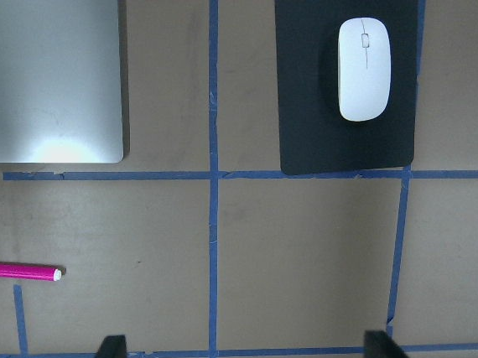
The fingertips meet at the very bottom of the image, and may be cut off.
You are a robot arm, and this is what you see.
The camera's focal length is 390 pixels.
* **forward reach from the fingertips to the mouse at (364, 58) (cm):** 28.4
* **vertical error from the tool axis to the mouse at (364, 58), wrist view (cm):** up 18.2
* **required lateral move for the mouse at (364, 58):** right
